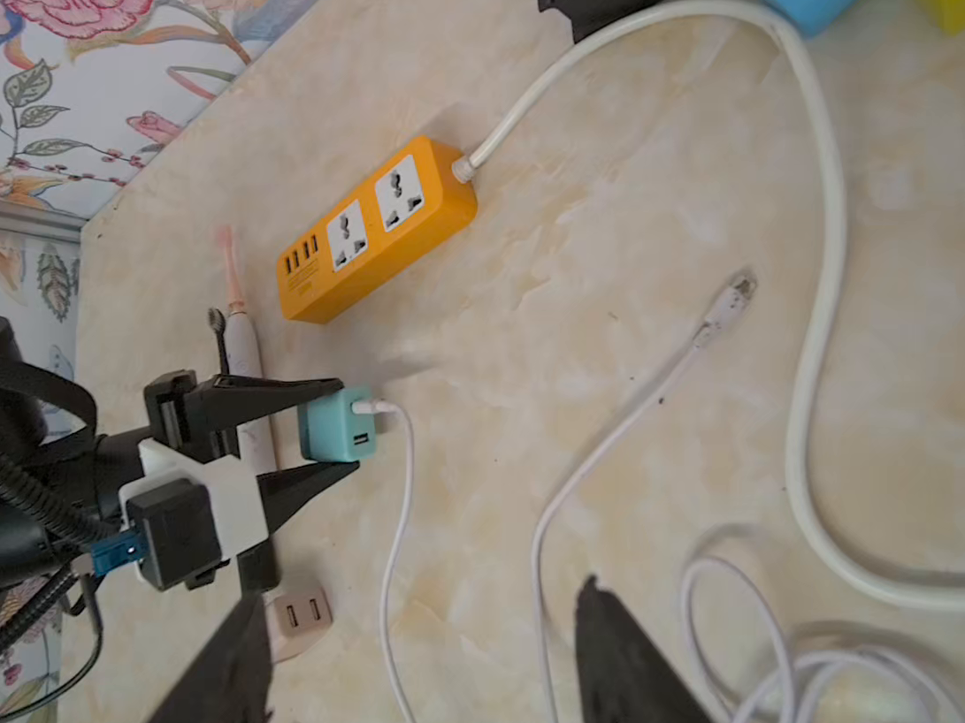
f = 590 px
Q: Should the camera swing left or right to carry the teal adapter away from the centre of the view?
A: right
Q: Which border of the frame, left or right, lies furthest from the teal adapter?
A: right
